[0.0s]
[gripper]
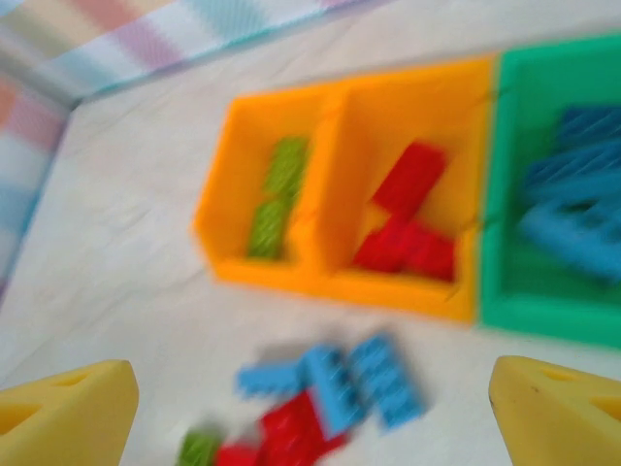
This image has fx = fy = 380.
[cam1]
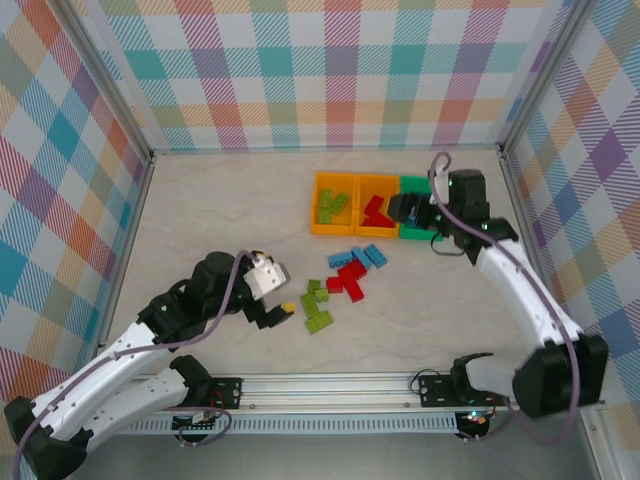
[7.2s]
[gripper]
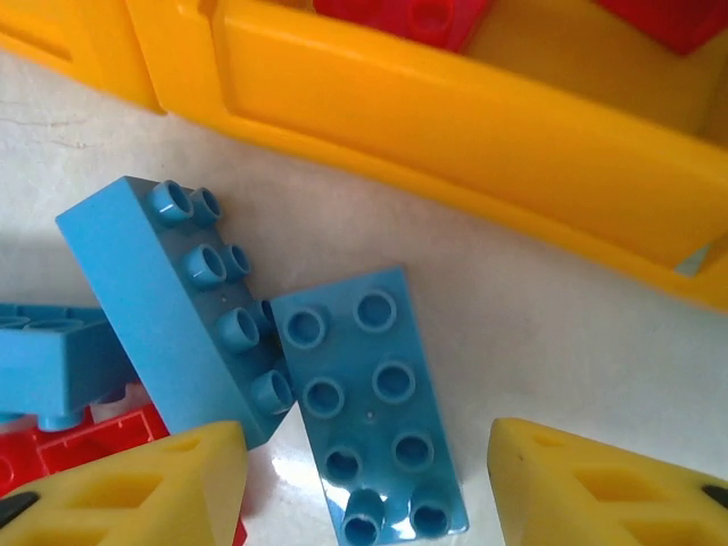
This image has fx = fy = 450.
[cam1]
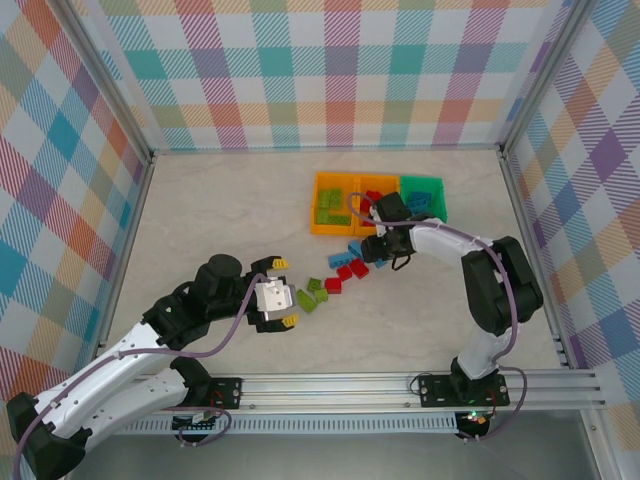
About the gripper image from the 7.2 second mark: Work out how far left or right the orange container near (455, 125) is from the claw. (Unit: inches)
0.6 in right, roughly.
